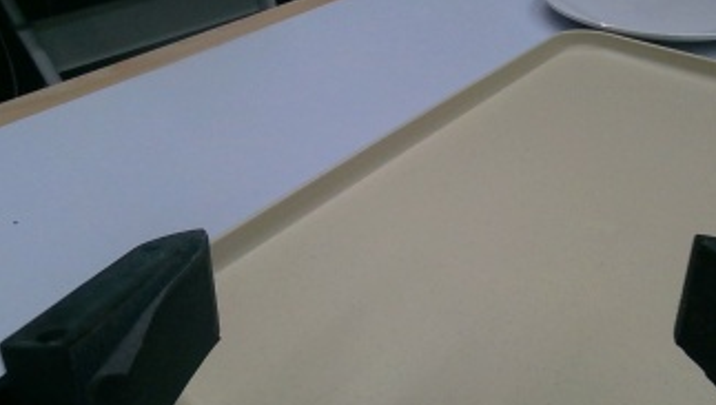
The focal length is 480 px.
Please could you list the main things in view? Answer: Beige tray, part of a white plate, white tabletop, dark gripper fingers
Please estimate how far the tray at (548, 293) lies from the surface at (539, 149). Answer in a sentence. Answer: Taking depth into account, the tray at (548, 293) and the surface at (539, 149) are 10.7 centimeters apart.
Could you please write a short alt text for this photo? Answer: A gripper's two dark fingers are open above an empty beige tray on a white table.
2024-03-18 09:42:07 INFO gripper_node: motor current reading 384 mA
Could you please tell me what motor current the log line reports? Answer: 384 mA
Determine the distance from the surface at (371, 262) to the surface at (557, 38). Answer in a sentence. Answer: The surface at (371, 262) and the surface at (557, 38) are 25.2 centimeters apart.
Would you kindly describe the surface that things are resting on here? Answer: It is a plain white tabletop with a light brown, wood-coloured edge.
